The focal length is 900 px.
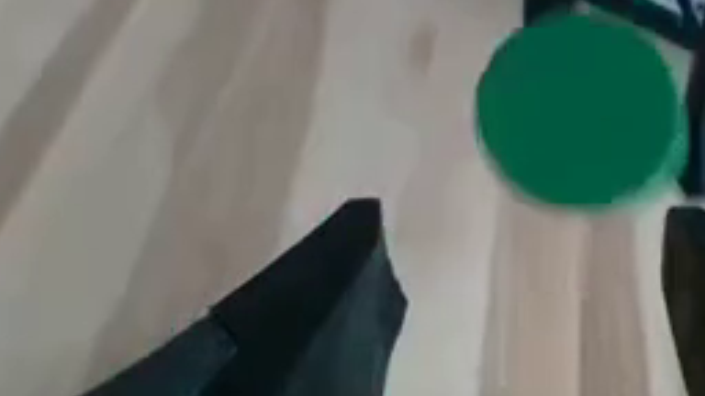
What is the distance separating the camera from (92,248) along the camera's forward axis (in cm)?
31.8

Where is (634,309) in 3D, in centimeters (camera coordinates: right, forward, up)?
(12.6, 39.4, -4.9)

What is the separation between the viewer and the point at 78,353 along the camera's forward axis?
0.978ft

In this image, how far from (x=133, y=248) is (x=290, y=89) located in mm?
105

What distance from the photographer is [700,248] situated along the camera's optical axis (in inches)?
3.52

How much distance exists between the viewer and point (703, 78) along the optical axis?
17.3 cm

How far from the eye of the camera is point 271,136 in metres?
0.373

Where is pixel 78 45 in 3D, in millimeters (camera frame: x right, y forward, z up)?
(-108, 362, 61)

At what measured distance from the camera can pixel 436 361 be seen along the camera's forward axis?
34.3cm

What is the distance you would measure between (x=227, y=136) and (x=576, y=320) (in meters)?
0.165

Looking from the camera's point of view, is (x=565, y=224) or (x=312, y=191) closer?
(x=312, y=191)

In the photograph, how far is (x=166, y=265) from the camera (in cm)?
32.5

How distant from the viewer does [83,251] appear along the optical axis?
31.7 centimetres

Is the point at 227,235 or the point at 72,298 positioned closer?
the point at 72,298

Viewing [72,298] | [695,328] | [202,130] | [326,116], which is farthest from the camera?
[326,116]

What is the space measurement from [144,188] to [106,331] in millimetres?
57

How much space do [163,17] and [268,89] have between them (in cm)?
5.4

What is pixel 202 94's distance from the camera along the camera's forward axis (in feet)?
1.216

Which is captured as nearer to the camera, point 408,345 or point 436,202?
point 408,345

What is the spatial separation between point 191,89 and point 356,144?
2.86 inches

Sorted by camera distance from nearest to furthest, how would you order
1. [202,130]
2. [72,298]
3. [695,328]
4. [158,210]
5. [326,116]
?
[695,328] → [72,298] → [158,210] → [202,130] → [326,116]

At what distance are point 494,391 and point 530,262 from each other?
2.60 inches

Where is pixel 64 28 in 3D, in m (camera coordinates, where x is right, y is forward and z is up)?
(-0.114, 0.364, 0.068)
